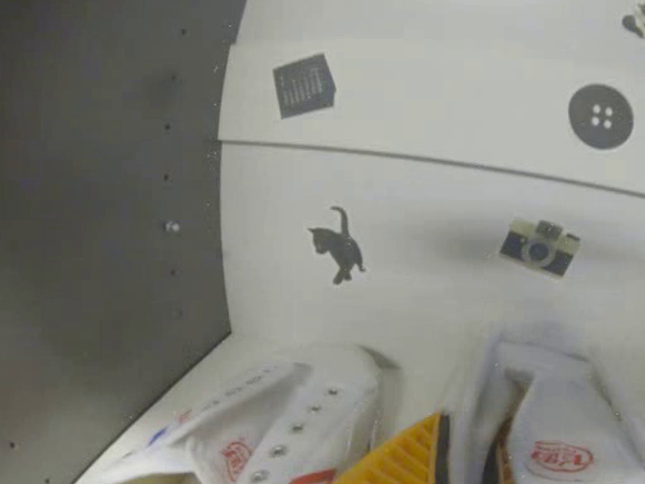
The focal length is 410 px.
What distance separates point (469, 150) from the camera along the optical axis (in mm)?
192

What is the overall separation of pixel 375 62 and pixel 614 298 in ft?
0.676

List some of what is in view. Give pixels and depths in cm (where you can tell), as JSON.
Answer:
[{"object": "white shoe cabinet", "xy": [53, 211]}, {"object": "white shelf", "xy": [494, 126], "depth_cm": 18.4}]

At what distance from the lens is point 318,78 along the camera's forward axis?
21.2cm

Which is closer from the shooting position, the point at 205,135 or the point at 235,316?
the point at 205,135

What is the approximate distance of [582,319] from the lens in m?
0.196

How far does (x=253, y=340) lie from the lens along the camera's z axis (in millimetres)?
288

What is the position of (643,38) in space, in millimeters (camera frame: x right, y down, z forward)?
(155, -132, 137)

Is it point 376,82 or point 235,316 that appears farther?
point 235,316

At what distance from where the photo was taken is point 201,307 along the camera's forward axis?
0.263m

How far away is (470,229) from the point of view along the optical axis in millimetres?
207

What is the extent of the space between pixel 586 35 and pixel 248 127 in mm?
201

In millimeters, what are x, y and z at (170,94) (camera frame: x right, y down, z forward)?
(-93, -91, 203)

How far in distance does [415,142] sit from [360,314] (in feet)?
0.404

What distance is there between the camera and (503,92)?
0.177 meters

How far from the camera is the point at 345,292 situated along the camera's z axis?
248 millimetres

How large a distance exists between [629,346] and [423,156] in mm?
185
